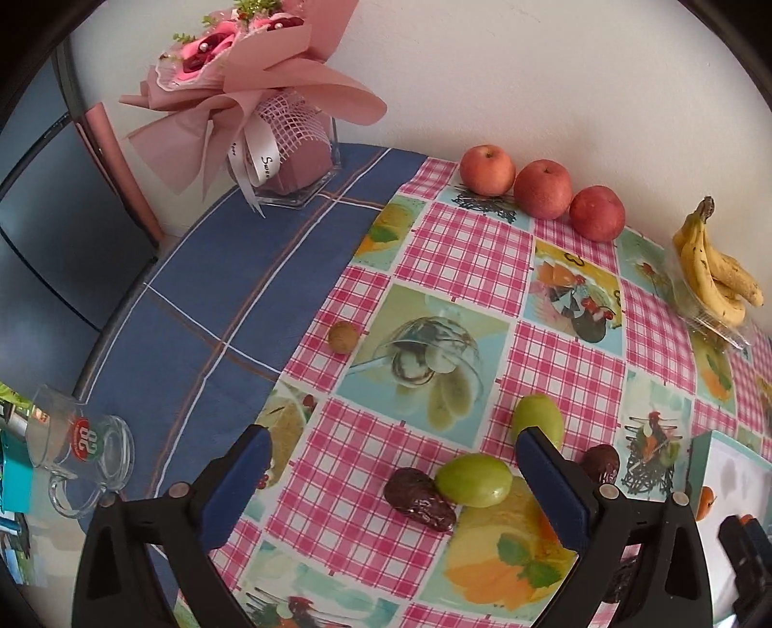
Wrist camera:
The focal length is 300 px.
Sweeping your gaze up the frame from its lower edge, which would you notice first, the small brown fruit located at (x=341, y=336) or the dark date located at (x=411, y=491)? The dark date.
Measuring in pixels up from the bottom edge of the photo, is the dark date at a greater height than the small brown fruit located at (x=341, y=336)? No.
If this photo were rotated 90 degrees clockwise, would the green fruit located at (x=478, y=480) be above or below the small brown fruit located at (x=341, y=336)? Below.
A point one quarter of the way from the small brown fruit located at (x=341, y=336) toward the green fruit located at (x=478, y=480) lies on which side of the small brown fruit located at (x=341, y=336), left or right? Right.
